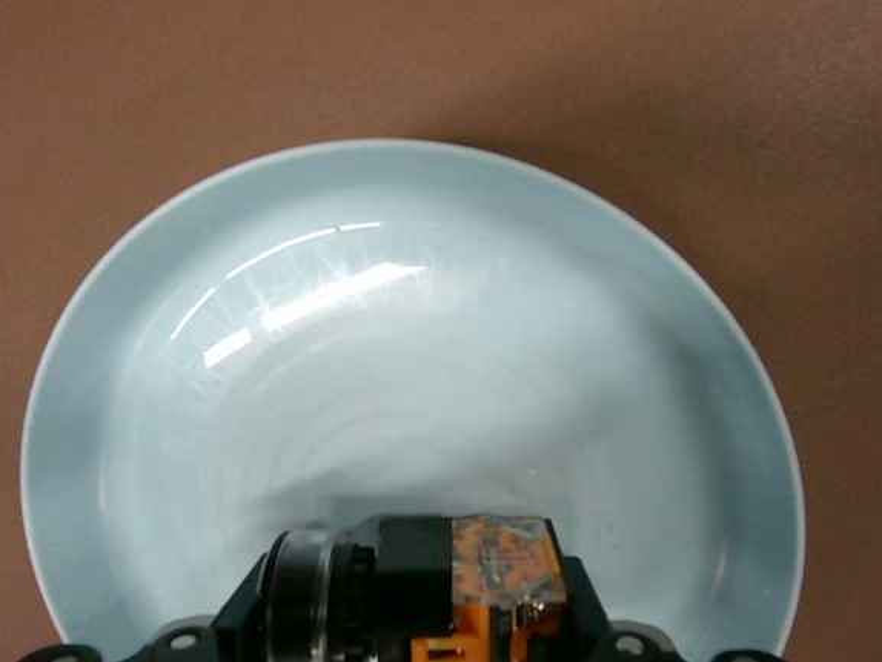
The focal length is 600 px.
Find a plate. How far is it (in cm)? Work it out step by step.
Position in the image: (352, 331)
Edge pixels: (31, 399), (778, 403)
Apparent size = √((778 - 31)² + (403 - 399)²) = 747 px
Physical size ≈ 16.7 cm
Depth = focal length · physical size / apparent size = 600 · 16.7 / 747 = 13.4 cm
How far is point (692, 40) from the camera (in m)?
0.125
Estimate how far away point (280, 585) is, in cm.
12.5
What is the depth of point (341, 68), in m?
0.134
